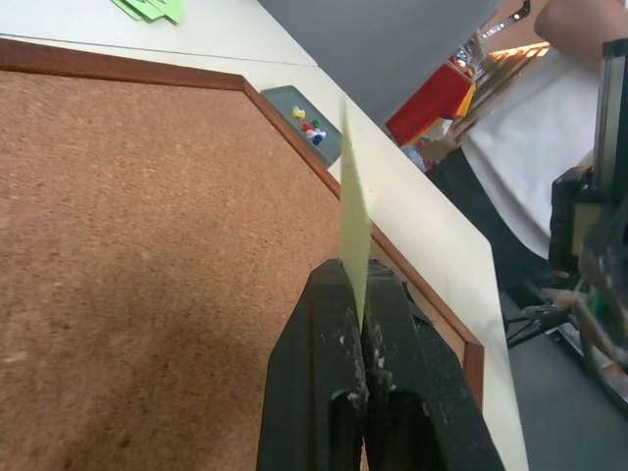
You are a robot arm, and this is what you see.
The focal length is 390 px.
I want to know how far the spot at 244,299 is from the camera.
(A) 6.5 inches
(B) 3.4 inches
A

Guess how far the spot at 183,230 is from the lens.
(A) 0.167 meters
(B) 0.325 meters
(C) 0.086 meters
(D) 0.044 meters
A

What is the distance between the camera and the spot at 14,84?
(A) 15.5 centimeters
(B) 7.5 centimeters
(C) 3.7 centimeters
A

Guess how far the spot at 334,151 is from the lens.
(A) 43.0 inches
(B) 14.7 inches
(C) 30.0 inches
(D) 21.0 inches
B

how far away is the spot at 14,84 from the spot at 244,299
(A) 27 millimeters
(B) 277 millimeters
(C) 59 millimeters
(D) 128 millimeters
D

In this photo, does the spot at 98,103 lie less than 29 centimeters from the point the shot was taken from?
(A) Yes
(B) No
A

